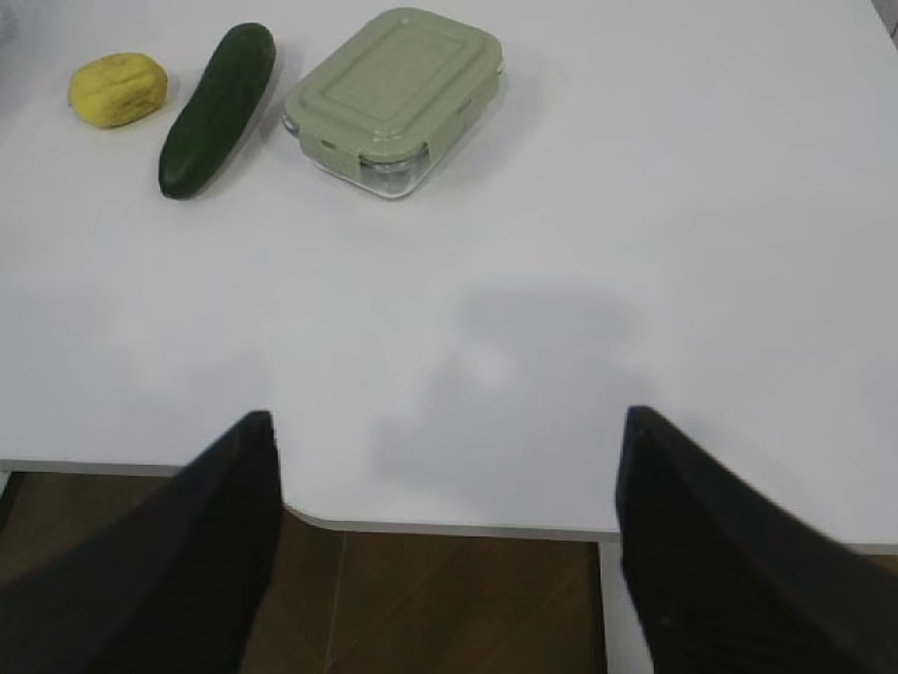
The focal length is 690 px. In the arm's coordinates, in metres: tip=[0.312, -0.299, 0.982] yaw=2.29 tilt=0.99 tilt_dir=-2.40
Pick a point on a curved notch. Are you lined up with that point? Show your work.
Curved notch: pixel (324, 524)
Spot straight below the gripper: (455, 634)
Offset right in the image ≈ -0.064 m
Offset up in the image ≈ 0.052 m
Image right, in the arm's axes = (cos(yaw), sin(yaw)) = (cos(2.29), sin(2.29)) = (-0.659, 0.752)
Image up, in the arm's axes = (-sin(yaw), cos(yaw)) = (-0.752, -0.659)
Move = offset right × image right + offset up × image up = -0.064 × (-0.659, 0.752) + 0.052 × (-0.752, -0.659) = (0.003, -0.082) m
Goal = tip + move = (0.312, -0.299) + (0.003, -0.082) = (0.315, -0.381) m
Length of the move = √(0.003² + (-0.082)²) = 0.082 m
Lined up (within 0.02 m)? 0.082 ≥ 0.02, so no
